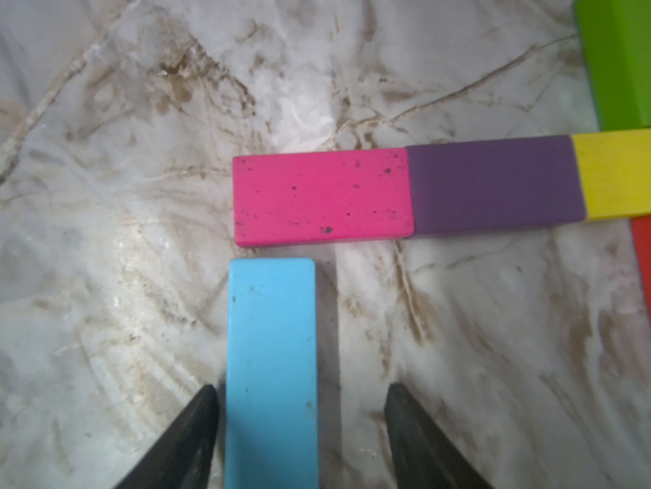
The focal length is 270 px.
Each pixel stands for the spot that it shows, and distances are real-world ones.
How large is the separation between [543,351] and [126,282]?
0.518 ft

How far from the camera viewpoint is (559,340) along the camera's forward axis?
0.11 meters

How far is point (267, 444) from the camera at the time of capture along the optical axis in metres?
0.09

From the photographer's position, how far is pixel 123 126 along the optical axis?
0.332 ft

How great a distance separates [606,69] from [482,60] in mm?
46

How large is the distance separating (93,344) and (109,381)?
0.044 ft

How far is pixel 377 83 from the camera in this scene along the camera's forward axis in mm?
114

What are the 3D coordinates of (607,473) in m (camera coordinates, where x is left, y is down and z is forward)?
(-0.101, 0.077, 0.109)

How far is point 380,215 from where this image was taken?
0.09 metres

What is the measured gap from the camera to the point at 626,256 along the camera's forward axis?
0.387 feet

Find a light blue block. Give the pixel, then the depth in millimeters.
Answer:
(272, 339), 88 millimeters

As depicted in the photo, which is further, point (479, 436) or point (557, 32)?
point (557, 32)

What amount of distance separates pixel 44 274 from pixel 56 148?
0.04 meters

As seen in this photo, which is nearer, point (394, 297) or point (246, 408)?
point (246, 408)

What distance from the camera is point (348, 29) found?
4.53 inches

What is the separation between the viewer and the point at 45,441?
0.289 ft

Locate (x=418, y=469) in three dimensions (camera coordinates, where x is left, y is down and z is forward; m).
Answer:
(-0.025, 0.057, 0.077)
